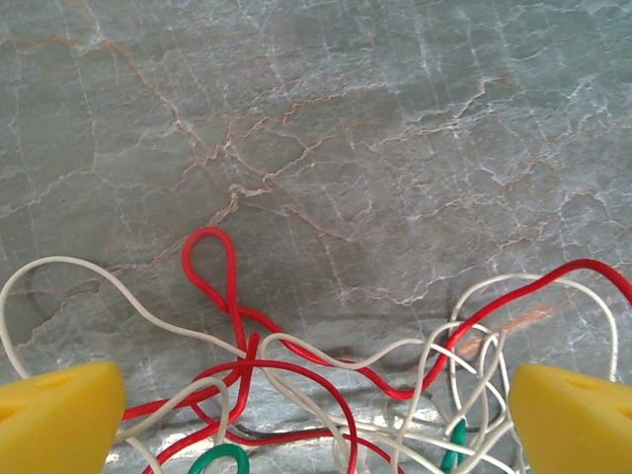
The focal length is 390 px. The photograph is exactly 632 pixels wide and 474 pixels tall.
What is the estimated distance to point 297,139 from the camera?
0.14 meters

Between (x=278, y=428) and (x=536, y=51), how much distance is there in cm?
17.8

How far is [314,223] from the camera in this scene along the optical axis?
0.14m

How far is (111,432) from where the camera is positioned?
91 mm

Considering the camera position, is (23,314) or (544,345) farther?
(544,345)

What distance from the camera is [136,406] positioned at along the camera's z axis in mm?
130

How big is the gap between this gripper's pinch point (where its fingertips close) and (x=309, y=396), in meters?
0.05

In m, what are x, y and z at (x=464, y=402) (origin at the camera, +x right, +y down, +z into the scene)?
(0.061, 0.066, 0.154)

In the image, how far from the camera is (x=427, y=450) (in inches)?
5.97

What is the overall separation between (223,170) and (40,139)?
0.06m

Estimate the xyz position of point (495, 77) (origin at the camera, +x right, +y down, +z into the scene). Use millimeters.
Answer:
(73, -64, 153)

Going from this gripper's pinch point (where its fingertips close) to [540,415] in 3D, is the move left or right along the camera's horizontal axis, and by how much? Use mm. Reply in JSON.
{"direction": "right", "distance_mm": 48}

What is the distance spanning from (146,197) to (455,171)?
0.374 feet

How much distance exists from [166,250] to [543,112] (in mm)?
157

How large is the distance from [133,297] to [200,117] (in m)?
0.07

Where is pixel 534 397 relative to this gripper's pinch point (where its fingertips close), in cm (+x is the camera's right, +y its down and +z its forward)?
(4.8, 0.0, -0.9)

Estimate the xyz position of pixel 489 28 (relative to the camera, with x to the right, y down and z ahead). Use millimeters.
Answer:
(70, -83, 152)

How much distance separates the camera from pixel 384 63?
5.67 inches

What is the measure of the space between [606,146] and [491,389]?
114 millimetres

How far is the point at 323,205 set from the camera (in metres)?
0.14

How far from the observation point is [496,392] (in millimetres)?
155

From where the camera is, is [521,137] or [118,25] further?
[521,137]

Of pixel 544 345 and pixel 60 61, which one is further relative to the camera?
pixel 544 345

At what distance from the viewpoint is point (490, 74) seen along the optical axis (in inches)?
6.01

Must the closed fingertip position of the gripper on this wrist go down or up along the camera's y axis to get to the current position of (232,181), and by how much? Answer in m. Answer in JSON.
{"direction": "up", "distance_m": 0.054}
